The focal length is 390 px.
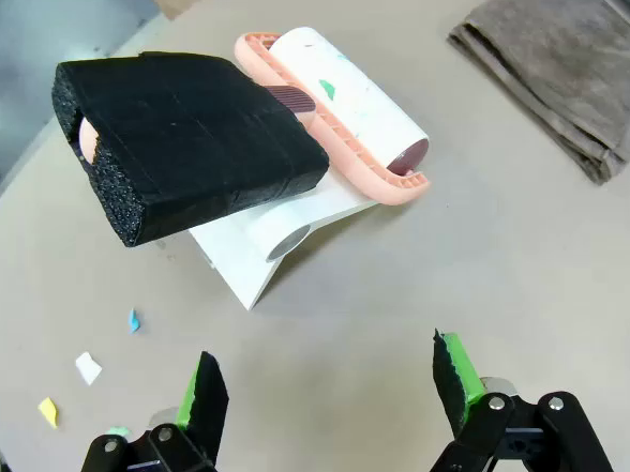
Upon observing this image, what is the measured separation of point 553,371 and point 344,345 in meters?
0.14

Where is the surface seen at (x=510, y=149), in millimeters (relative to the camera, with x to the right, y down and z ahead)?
(133, -61, 238)

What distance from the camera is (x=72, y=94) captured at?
0.10 m

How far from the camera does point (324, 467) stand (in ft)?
0.73

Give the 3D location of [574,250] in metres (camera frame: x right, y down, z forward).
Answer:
(0.176, 0.008, 0.222)

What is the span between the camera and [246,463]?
0.23 metres

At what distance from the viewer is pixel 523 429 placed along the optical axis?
82mm

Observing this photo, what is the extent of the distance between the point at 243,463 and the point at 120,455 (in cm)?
18.1

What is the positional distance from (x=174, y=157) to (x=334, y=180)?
0.276 feet

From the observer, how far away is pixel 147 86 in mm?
121

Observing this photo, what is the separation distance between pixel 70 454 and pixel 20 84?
1150mm

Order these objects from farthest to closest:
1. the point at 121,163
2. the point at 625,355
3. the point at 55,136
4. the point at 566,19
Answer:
the point at 55,136 → the point at 566,19 → the point at 625,355 → the point at 121,163

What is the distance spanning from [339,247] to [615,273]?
0.20 meters

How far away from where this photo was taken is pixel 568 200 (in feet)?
0.74

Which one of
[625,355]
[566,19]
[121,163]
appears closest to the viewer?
[121,163]

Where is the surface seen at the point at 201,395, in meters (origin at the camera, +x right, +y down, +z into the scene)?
(-0.036, 0.050, 0.112)

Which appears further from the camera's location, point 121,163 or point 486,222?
point 486,222

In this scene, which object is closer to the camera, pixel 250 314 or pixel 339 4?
pixel 250 314

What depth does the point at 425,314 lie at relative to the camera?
230mm

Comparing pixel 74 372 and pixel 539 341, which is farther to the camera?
pixel 74 372

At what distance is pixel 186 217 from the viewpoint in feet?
0.36

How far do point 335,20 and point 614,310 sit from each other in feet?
0.98

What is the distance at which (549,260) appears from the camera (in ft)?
0.73
